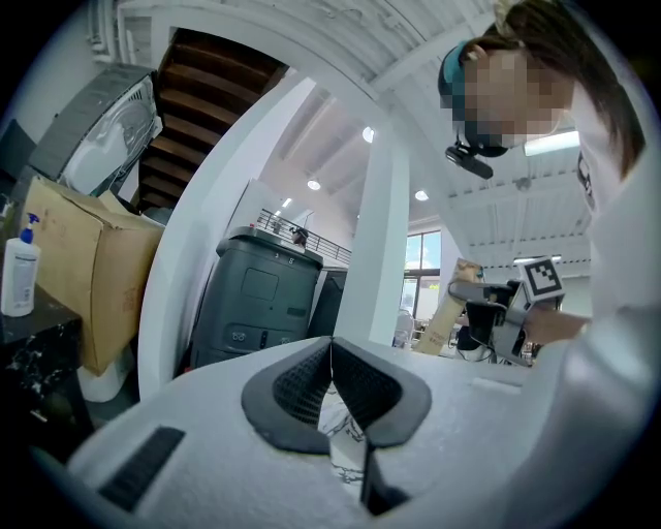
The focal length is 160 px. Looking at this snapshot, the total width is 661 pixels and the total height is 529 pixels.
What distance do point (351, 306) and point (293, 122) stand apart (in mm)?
5823

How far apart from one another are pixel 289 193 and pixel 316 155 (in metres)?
1.737

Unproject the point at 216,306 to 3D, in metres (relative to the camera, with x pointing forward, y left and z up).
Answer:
(0.587, 0.507, -0.203)

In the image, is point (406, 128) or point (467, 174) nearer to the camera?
point (406, 128)

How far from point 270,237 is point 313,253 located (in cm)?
24.1

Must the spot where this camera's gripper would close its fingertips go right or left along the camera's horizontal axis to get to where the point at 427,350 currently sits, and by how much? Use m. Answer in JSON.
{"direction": "right", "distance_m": 0.164}

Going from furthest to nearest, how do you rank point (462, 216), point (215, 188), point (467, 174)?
point (462, 216) → point (467, 174) → point (215, 188)

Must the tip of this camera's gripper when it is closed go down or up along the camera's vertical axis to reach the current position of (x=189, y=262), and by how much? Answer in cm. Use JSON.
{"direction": "up", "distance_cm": 4.2}

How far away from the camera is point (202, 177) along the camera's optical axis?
0.475m

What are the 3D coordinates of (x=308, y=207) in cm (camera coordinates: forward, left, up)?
(591.2, 89.2, 209.7)

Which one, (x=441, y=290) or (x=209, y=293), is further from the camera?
(x=441, y=290)

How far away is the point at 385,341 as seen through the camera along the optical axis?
2.251 feet

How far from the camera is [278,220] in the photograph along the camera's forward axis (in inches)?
213.01

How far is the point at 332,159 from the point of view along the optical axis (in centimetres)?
507.4

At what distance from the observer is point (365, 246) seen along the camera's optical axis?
2.749ft

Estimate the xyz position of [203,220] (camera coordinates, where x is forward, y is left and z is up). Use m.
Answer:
(0.575, 0.568, 0.179)

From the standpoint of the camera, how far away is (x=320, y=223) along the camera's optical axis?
6234mm

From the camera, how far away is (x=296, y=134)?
440.9cm

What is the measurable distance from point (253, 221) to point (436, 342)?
186.2 centimetres

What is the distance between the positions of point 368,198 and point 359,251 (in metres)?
0.370

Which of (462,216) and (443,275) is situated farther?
(443,275)

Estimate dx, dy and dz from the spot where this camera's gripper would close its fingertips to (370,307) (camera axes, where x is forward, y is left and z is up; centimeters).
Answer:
(56.6, -16.8, -15.8)

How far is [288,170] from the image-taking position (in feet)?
17.916

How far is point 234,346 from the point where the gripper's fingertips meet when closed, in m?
0.718

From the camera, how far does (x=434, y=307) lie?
183.39 inches

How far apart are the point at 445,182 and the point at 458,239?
1.357 meters

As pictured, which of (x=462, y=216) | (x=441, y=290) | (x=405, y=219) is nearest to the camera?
(x=405, y=219)
